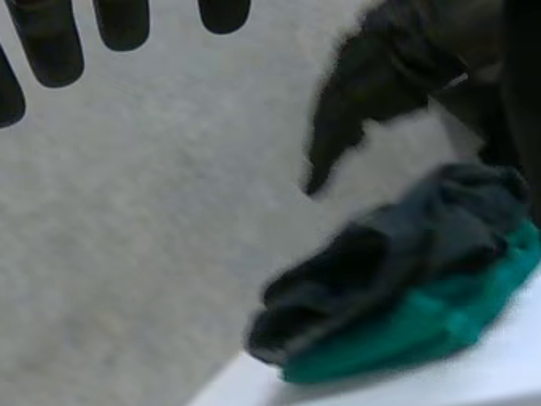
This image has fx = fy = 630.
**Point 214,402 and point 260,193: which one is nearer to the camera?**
Point 214,402.

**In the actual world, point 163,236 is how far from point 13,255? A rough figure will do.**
About 9 inches.

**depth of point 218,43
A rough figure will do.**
About 43 inches.

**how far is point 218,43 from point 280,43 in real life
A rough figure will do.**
About 7 inches.

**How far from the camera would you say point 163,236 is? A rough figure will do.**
About 33 inches.

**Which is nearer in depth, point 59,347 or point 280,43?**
Point 59,347.

